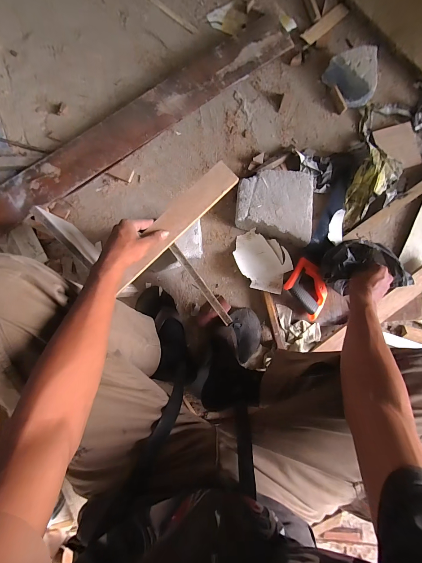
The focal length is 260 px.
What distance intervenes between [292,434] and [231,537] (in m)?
0.19

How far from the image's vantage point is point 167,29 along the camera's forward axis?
30.35 inches

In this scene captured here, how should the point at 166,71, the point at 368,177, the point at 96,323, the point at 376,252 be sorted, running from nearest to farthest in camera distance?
the point at 96,323
the point at 376,252
the point at 368,177
the point at 166,71

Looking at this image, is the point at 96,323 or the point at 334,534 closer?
the point at 96,323

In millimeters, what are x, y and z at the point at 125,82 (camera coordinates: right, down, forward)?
(-257, -595, 774)

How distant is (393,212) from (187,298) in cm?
63.6

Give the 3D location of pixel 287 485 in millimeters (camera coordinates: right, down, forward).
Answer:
(112, 298, 378)

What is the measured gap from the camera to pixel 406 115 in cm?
74.4

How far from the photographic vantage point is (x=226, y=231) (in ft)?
2.44

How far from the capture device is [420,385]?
403 mm

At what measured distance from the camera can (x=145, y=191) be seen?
74.8cm

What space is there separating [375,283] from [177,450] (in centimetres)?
50.3

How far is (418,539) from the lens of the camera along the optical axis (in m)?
0.21

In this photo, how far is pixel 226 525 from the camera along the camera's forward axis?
274 mm

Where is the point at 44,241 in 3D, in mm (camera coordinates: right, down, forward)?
(-469, -112, 730)

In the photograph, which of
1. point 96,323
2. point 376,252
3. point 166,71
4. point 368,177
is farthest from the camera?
point 166,71

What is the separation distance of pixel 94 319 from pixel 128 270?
16.2 centimetres

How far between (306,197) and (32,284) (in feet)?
2.09

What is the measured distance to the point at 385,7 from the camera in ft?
2.38

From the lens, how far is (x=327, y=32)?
769 millimetres

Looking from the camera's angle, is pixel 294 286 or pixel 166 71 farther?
pixel 166 71

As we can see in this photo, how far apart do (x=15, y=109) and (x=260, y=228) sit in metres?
0.80
